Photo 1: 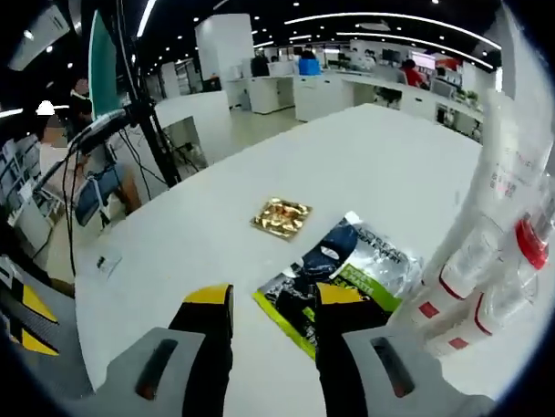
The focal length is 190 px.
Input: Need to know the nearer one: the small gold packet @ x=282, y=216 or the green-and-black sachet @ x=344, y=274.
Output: green-and-black sachet
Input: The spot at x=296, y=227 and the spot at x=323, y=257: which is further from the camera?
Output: spot at x=296, y=227
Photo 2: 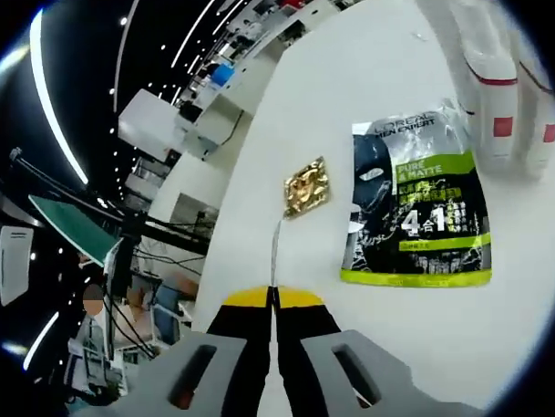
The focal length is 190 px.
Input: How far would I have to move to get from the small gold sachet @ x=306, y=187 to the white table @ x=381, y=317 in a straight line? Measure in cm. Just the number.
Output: 15.6
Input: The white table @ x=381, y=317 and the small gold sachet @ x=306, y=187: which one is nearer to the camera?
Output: white table
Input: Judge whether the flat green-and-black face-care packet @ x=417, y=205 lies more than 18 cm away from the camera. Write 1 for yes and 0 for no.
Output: 0
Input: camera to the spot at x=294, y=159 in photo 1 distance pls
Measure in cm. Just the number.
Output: 37.1
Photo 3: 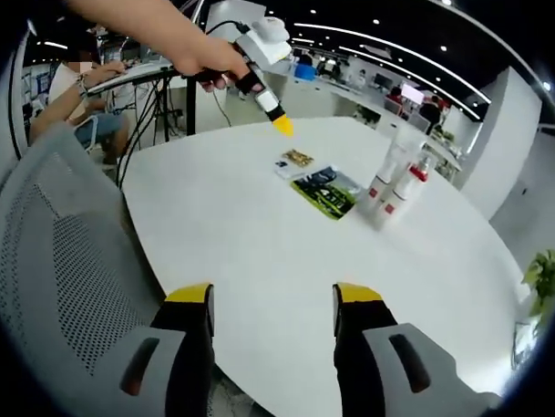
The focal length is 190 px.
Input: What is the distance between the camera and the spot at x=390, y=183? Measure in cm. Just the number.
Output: 28.7
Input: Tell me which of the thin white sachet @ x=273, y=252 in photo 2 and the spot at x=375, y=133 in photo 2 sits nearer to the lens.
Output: spot at x=375, y=133 in photo 2
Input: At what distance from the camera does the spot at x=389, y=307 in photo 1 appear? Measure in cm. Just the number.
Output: 14.4
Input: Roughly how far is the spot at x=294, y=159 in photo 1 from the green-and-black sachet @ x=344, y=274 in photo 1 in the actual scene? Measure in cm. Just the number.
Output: 25.3
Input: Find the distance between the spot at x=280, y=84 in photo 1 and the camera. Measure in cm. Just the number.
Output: 300.7
